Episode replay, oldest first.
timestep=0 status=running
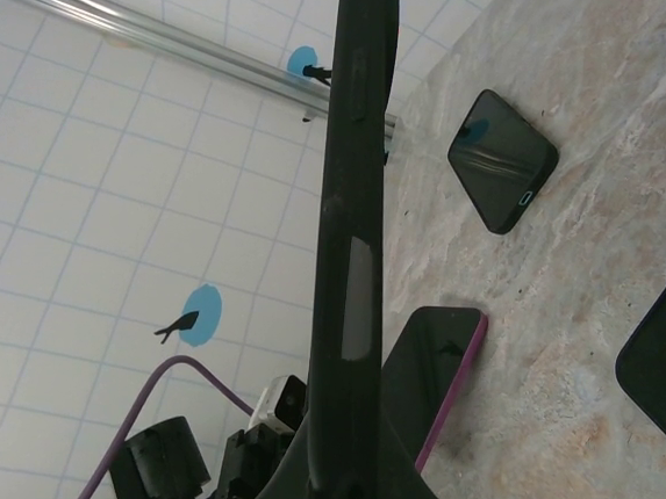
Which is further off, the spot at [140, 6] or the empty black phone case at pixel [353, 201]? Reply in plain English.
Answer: In terms of distance to the camera, between the spot at [140, 6] and the empty black phone case at pixel [353, 201] the larger belongs to the spot at [140, 6].
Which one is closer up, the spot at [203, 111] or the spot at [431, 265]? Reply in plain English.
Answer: The spot at [203, 111] and the spot at [431, 265] differ in depth, and the closer of them is the spot at [431, 265].
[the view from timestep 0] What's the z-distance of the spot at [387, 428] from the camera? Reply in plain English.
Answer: The distance from the camera to the spot at [387, 428] is 7.4 centimeters.
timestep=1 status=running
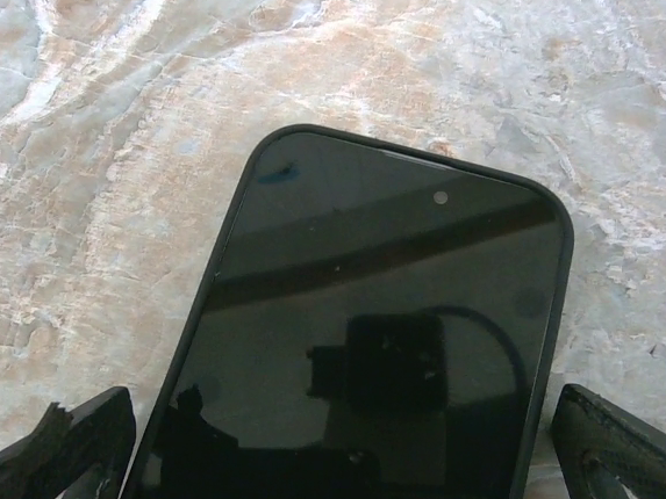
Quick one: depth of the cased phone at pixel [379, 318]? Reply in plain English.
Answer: Along the camera's viewing axis, the cased phone at pixel [379, 318] is 10.1 centimeters out.
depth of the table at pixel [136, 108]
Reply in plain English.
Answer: The table at pixel [136, 108] lies at roughly 12.2 centimeters from the camera.
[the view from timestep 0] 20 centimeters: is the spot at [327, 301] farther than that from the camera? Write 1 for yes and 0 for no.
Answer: 0
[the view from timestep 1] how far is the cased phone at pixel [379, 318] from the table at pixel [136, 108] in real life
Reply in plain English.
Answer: The segment joining the table at pixel [136, 108] and the cased phone at pixel [379, 318] has a length of 8.6 centimeters.
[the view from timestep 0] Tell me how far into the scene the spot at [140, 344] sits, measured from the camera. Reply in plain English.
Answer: From where the picture was taken, the spot at [140, 344] is about 58.5 centimeters away.
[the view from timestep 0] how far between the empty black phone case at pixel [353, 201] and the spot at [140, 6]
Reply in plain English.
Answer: Measured in 3D, the distance from the empty black phone case at pixel [353, 201] to the spot at [140, 6] is 71.8 centimeters.
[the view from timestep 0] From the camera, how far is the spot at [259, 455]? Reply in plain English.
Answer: The camera sees the spot at [259, 455] at a depth of 32.7 centimeters.
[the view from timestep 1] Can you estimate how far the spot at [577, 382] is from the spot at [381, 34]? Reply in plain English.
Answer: A string stretched from the spot at [381, 34] to the spot at [577, 382] would measure 10.1 centimeters.
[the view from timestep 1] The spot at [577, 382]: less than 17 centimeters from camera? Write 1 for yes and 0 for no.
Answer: 1
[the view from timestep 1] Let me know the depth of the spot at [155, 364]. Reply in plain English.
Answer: The camera sees the spot at [155, 364] at a depth of 10.5 centimeters.
